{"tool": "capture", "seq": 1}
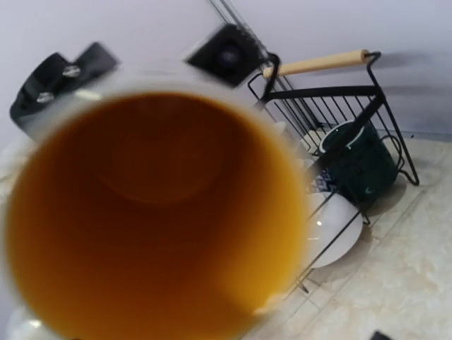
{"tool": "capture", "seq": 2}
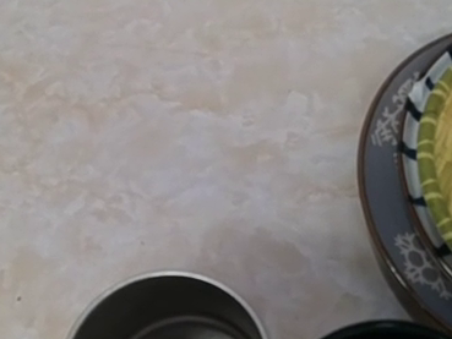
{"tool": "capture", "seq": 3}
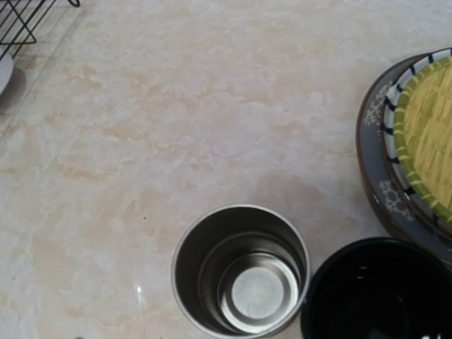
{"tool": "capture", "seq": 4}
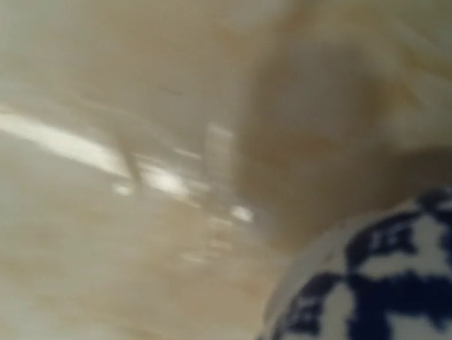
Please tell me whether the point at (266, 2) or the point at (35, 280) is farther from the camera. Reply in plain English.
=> The point at (35, 280), it's more distant.
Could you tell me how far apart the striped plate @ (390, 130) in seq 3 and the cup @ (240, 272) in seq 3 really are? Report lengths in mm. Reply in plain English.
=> Best guess: 165 mm.
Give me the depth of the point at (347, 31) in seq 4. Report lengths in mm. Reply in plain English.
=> Somewhere near 119 mm.
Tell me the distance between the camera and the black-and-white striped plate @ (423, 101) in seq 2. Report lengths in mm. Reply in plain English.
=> It's 328 mm away.
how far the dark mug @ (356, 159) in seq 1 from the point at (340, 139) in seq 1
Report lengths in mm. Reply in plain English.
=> 81 mm or so.
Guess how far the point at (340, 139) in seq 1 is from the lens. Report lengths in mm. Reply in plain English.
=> 381 mm, roughly.
